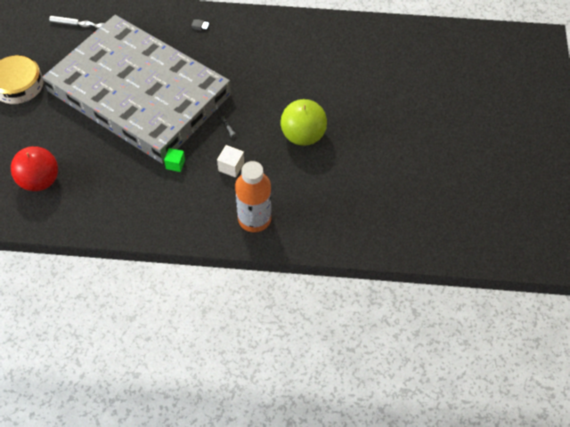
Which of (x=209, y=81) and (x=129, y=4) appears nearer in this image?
(x=209, y=81)

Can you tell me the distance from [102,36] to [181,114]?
8.89 inches

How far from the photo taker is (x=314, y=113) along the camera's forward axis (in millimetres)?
1241

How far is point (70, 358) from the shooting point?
1933mm

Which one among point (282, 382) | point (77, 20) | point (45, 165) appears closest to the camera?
point (45, 165)

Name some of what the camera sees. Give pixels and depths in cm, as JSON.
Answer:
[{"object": "box", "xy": [138, 87], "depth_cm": 130.2}]

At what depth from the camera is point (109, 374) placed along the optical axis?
191.3 cm

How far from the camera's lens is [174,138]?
1.254m

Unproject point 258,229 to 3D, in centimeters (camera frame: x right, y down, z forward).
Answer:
(-4.0, 2.4, 119.7)

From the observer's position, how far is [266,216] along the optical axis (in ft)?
3.873

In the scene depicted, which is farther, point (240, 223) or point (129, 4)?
point (129, 4)

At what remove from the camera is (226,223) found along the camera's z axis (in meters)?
1.210

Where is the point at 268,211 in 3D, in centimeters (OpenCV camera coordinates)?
(-2.5, -0.3, 117.5)

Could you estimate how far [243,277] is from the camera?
205.5cm

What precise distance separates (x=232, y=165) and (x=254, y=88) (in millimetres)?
188

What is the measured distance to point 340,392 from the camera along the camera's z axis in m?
1.894

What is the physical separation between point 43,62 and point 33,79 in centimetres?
7.7

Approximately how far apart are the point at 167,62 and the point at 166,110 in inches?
4.11
